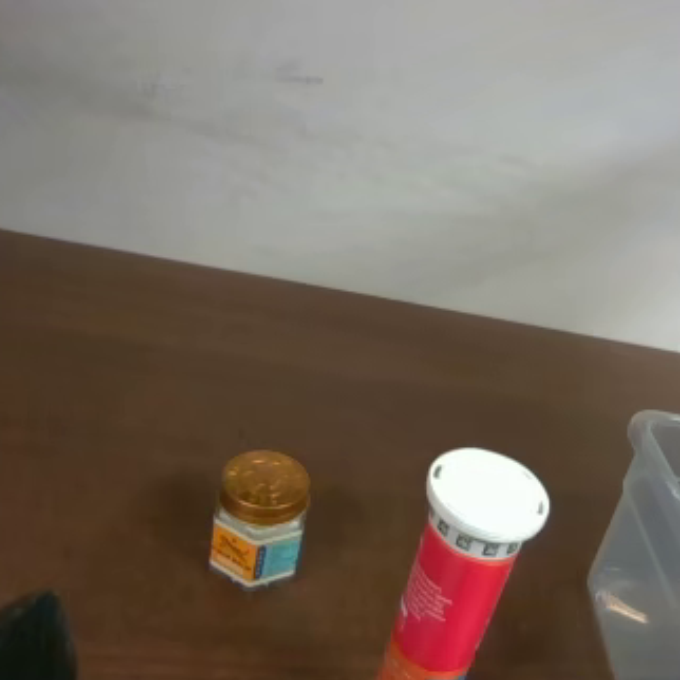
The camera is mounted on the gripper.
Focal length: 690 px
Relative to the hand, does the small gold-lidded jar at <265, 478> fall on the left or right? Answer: left
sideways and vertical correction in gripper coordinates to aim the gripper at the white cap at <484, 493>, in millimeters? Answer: 21 millimeters right, 34 millimeters down
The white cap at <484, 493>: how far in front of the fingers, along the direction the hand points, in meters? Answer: about 0.079 meters
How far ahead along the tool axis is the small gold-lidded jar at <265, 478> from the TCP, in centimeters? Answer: about 18.0 centimeters
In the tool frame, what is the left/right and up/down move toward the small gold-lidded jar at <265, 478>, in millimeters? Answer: 62 millimeters left, 98 millimeters down
